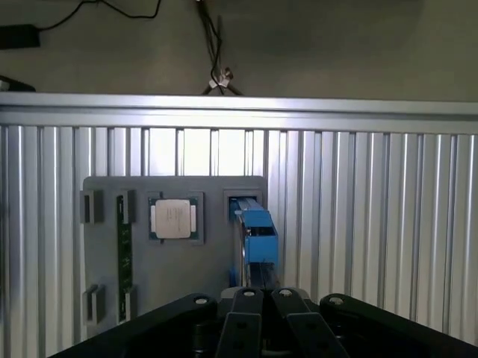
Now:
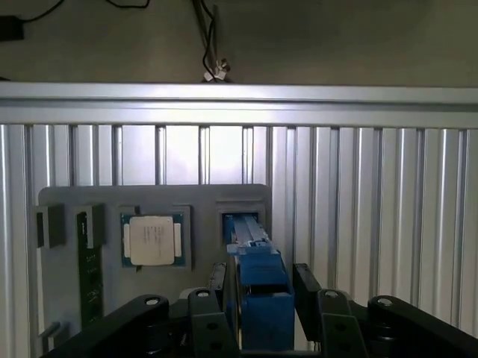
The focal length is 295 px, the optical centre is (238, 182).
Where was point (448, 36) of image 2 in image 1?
[436, 48]
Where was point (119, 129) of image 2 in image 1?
[146, 131]
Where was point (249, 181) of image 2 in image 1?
[249, 173]
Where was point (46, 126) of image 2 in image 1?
[89, 128]
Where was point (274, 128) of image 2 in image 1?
[270, 132]
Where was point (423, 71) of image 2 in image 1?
[413, 80]
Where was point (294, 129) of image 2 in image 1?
[286, 132]
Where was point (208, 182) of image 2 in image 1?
[217, 174]
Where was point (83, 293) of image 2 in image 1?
[119, 258]
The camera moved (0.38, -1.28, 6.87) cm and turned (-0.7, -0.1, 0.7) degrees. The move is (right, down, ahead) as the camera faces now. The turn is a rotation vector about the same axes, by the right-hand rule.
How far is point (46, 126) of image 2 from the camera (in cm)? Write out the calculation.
Same point in image 1: (89, 128)
Lens distortion: small
Corrected for the turn = (89, 128) rotated by (0.7, 0.1, -0.7) degrees = (89, 126)
Disparity in x = 89 - 46 = 43 px
Pixels from centre = 89 - 238 = -149 px
Depth = (focal length * move right - pixels from centre * move ahead) / disparity = (295 * 0.38 - (-149) * 6.87) / 43 = (112.1 - (-1023.63)) / 43 = 1135.73 / 43 = 26.4 cm
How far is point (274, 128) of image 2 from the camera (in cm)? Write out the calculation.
Same point in image 1: (270, 132)
Lens distortion: small
Corrected for the turn = (270, 132) rotated by (0.7, 0.1, -0.7) degrees = (270, 128)
Disparity in x = 270 - 274 = -4 px, too small to triangulate
Estimated depth: about 26.7 cm
